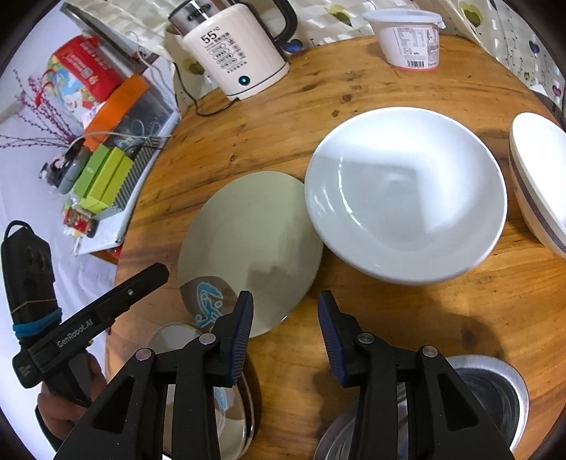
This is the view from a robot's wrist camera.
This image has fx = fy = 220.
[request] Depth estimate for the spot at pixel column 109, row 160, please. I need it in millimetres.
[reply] 398 mm
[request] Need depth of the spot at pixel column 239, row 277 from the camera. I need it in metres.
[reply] 0.179 m
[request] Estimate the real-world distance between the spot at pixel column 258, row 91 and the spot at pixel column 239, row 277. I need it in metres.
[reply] 0.336 m
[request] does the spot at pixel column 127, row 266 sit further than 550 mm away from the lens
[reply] no
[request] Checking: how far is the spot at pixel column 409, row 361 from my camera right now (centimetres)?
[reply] 6.4 cm
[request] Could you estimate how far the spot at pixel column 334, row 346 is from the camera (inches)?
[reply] 3.2 in
